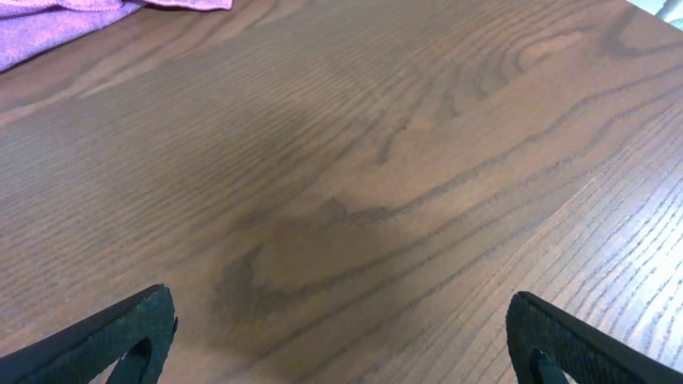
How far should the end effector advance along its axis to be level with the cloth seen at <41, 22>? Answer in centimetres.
22.7 centimetres
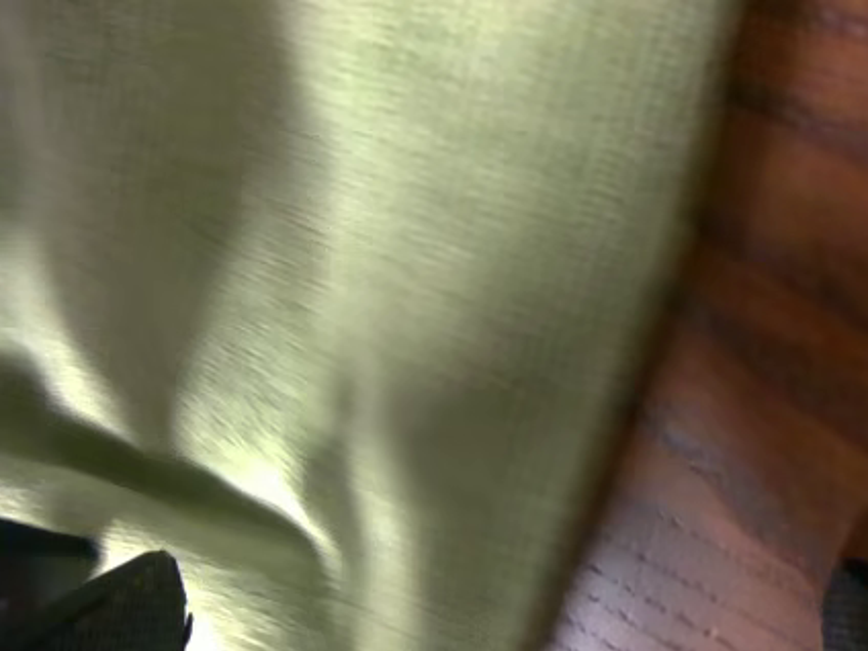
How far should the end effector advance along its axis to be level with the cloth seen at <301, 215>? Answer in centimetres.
4.6 centimetres
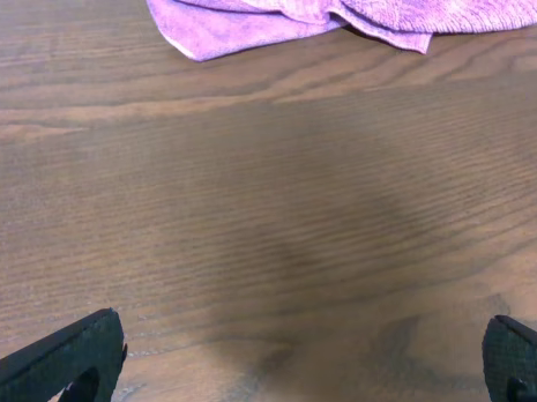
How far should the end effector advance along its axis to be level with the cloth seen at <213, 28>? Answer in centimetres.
25.5 centimetres
